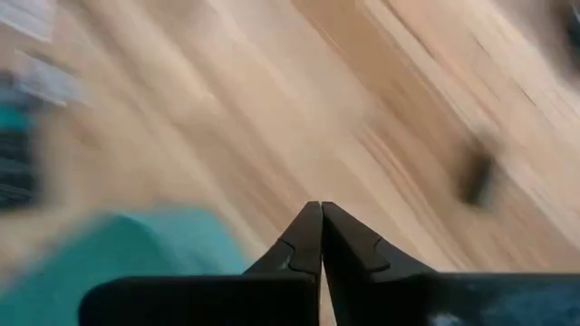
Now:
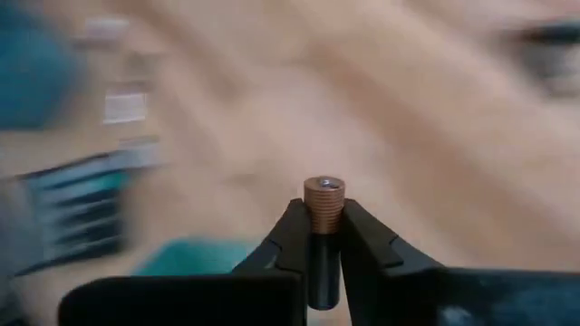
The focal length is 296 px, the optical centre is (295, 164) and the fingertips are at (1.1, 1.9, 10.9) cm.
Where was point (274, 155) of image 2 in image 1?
[231, 104]
